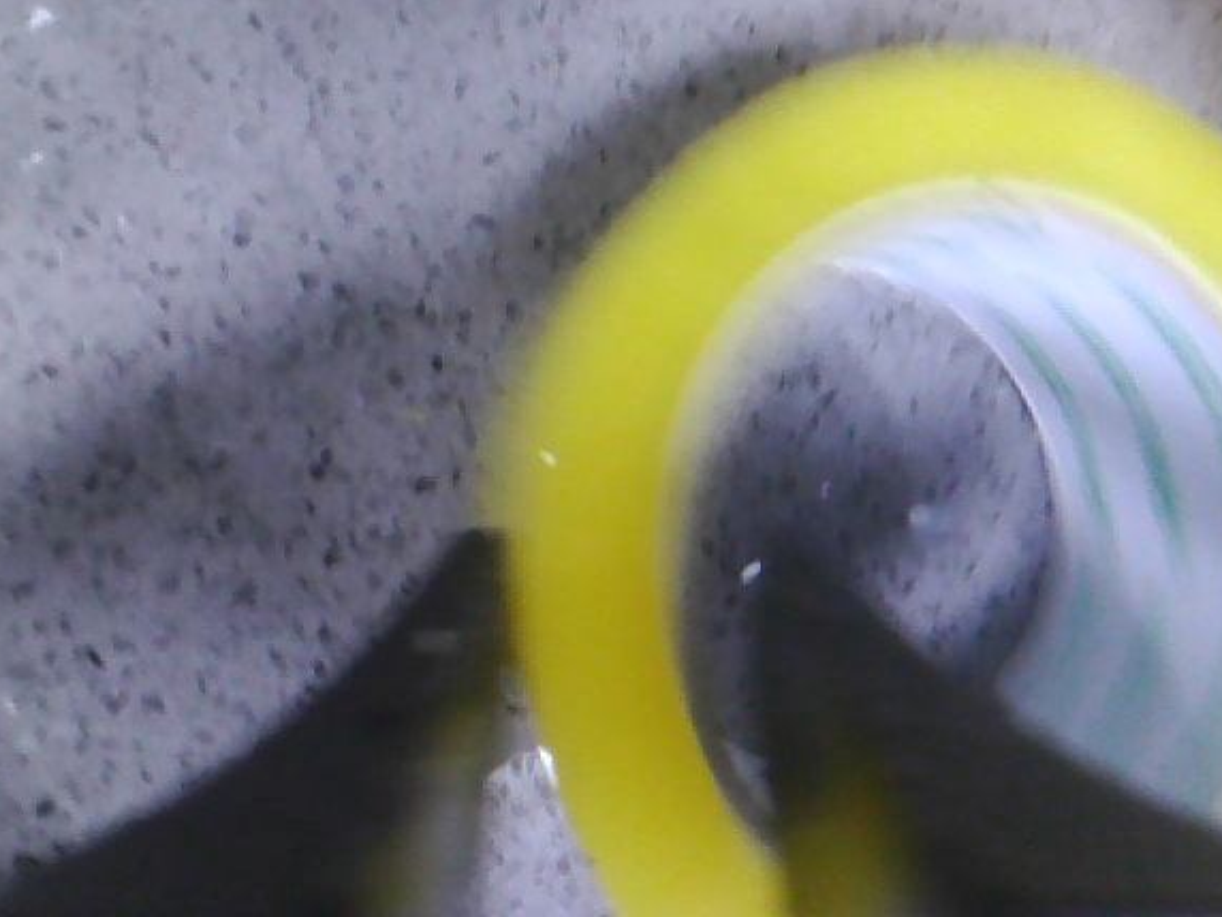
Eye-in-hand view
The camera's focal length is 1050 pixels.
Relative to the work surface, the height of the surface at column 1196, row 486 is 28 millimetres.
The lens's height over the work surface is 146 millimetres.
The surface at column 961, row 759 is 78 millimetres above the work surface.
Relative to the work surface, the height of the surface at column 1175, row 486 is 25 millimetres.
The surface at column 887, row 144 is 41 millimetres above the work surface.
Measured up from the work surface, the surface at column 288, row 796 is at 71 millimetres.
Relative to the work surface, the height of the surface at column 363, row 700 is 60 millimetres.
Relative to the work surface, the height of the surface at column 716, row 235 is 41 millimetres.
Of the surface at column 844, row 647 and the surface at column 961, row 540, the surface at column 961, row 540 is lower.
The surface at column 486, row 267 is 0 millimetres above the work surface.
